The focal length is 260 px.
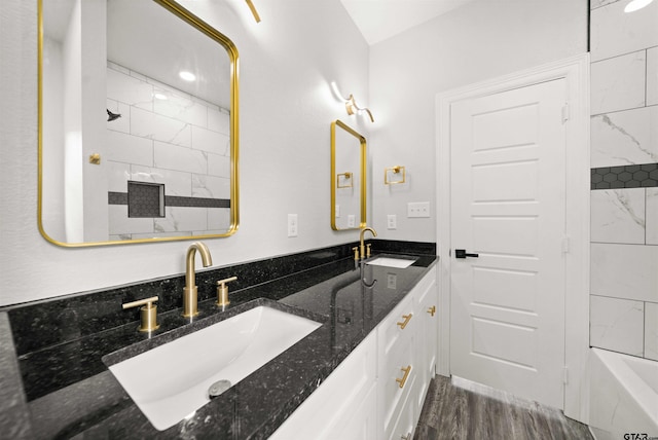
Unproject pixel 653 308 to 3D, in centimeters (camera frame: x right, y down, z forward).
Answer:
(166, 46, 131)

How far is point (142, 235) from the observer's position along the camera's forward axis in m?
0.77

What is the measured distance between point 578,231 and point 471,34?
1486 mm

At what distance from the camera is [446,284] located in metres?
1.88

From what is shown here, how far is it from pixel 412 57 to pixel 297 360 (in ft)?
7.55

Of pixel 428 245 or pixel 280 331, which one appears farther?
pixel 428 245

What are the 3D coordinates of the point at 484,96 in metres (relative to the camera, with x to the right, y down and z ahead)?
(1.07, -0.85, 1.75)

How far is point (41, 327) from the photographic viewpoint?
0.57 meters

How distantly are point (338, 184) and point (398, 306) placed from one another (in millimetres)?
998

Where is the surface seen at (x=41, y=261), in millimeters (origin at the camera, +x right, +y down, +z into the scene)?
(-670, 97, 597)

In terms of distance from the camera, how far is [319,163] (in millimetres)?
1578

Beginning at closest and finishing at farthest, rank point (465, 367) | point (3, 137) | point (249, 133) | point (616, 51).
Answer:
point (3, 137), point (249, 133), point (616, 51), point (465, 367)

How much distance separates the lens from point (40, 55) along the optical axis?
0.60 metres

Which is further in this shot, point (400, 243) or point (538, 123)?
point (400, 243)

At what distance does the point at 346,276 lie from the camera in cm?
127

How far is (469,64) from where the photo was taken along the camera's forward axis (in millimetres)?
1821

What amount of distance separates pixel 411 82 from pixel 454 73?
31 cm

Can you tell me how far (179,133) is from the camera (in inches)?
34.0

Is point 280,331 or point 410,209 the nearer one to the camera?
point 280,331

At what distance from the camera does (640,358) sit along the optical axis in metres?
1.34

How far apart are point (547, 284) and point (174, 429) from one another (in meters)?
1.98

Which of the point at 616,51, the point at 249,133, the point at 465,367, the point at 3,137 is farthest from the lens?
the point at 465,367

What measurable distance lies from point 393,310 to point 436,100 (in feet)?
5.49
